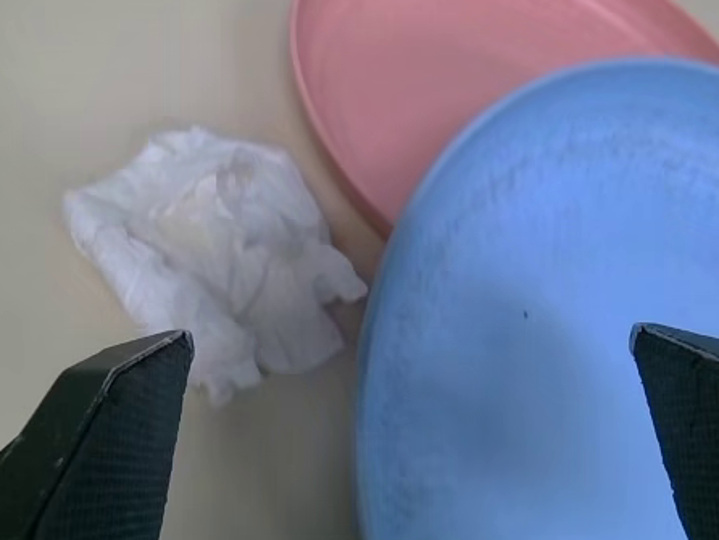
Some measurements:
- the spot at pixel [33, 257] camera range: 0.17 metres
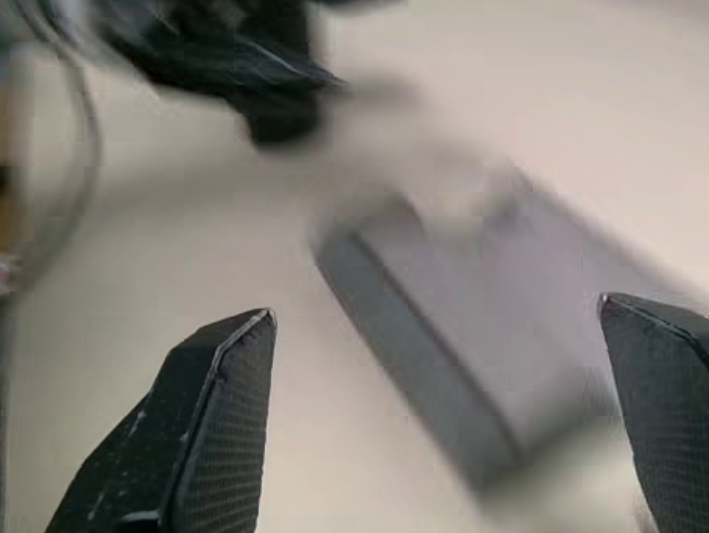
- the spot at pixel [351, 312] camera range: 0.29 metres
